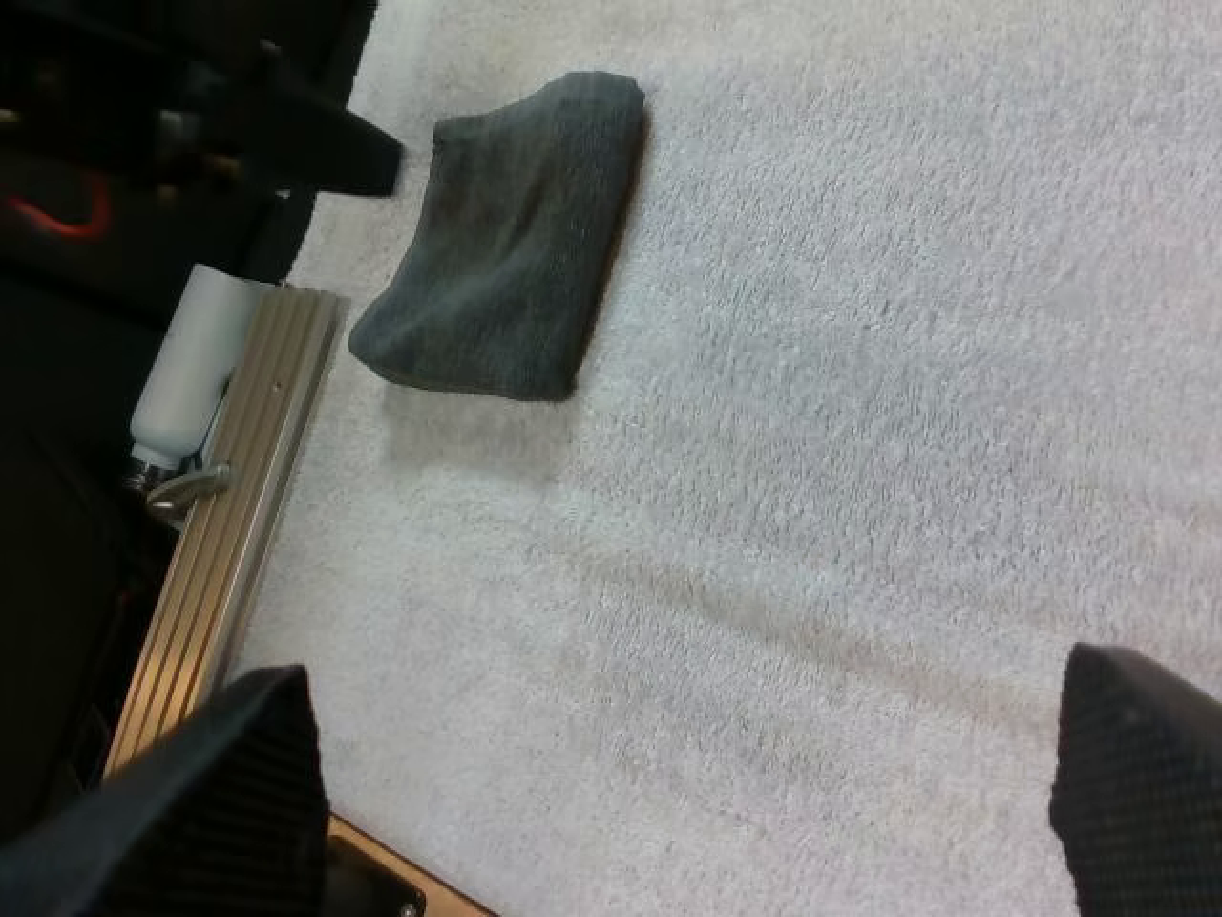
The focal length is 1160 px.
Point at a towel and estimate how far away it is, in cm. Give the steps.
Location: (485, 310)
Endpoints: (454, 389), (534, 94)
Size in the image = √((534 − 454)² + (389 − 94)²) = 306 px
Real size ≈ 15.1 cm
Depth = focal length × real size ÷ size in the image = 1160 × 15.1 ÷ 306 = 57.2 cm
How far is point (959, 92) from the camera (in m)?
0.444
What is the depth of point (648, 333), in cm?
52.3
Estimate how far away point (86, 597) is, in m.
0.826
